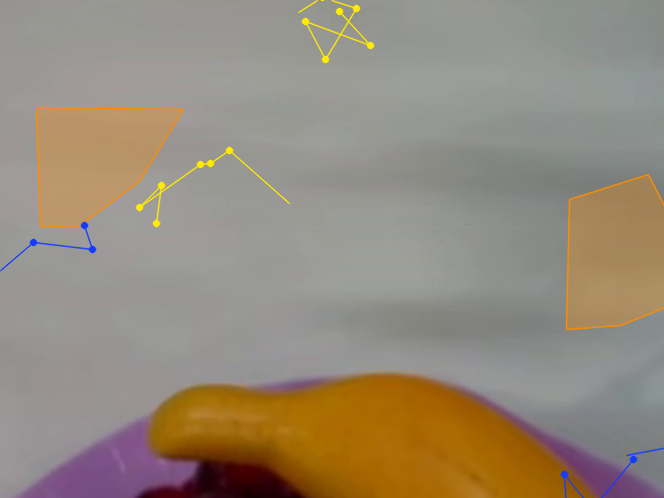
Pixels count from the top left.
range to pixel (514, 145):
396 millimetres
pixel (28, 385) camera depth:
362 millimetres
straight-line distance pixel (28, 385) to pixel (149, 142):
126 millimetres
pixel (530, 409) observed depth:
313 millimetres
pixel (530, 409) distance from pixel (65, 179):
224 millimetres
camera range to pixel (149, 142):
445 millimetres
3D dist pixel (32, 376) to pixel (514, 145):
191 millimetres
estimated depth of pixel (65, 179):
440 millimetres
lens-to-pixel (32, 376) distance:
365 millimetres
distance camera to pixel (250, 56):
474 millimetres
